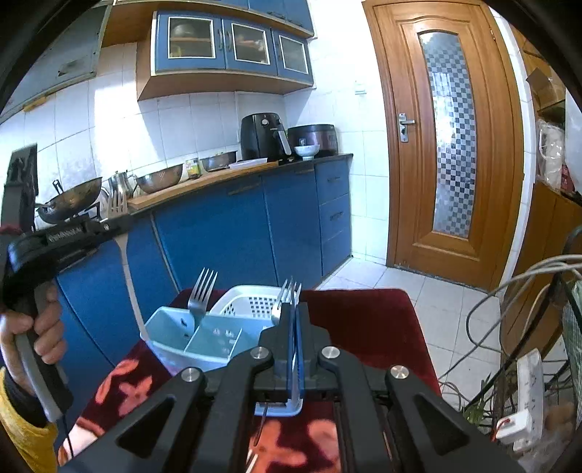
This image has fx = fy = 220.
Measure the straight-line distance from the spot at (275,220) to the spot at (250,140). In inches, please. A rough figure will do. 19 in.
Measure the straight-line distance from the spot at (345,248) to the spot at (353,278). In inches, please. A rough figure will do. 10 in.
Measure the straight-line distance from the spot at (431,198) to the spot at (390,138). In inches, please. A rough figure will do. 17 in.
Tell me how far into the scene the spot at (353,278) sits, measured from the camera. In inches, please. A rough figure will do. 59 in.
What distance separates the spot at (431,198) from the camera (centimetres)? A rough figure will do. 114 cm.
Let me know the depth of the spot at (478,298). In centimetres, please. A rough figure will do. 103 cm.
